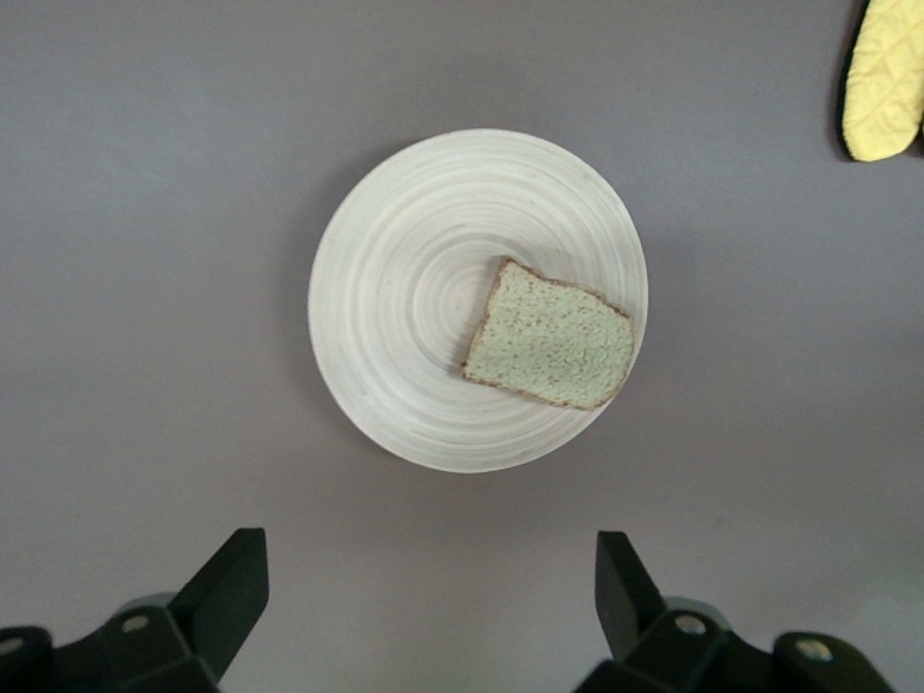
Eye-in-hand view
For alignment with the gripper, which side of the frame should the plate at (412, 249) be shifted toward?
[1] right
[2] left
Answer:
[1] right
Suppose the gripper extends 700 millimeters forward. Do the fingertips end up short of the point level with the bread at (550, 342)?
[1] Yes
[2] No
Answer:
[2] No
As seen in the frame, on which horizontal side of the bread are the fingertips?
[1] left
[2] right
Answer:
[1] left
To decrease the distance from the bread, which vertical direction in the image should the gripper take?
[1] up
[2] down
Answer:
[1] up
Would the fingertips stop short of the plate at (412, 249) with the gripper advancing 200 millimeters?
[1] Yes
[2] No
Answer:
[1] Yes
